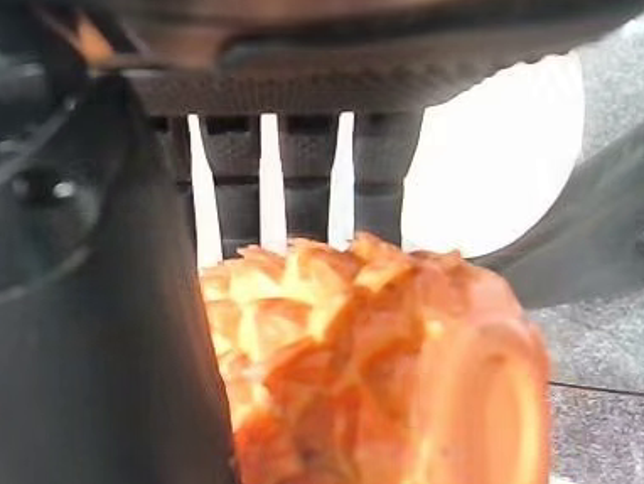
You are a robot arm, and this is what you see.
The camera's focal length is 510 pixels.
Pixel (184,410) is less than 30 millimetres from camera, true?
No.
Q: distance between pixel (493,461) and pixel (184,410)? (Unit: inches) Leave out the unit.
2.6
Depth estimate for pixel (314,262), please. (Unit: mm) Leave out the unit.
121
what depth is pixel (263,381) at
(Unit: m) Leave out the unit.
0.100
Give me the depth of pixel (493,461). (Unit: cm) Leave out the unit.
10.4
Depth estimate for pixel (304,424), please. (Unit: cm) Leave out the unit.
9.5
